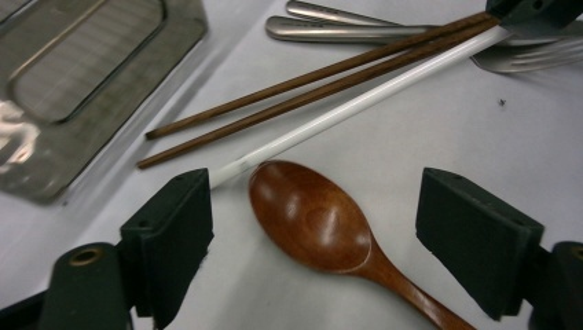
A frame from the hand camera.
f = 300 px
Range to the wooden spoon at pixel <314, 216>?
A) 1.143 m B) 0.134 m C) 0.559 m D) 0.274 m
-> B) 0.134 m
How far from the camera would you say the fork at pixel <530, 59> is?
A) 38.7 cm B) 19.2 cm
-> B) 19.2 cm
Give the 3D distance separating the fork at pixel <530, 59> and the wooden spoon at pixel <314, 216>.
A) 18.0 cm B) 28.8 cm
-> A) 18.0 cm
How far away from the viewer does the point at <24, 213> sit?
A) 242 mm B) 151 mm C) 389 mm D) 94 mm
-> B) 151 mm
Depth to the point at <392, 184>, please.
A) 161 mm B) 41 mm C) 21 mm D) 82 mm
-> A) 161 mm
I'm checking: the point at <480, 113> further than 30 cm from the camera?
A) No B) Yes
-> A) No
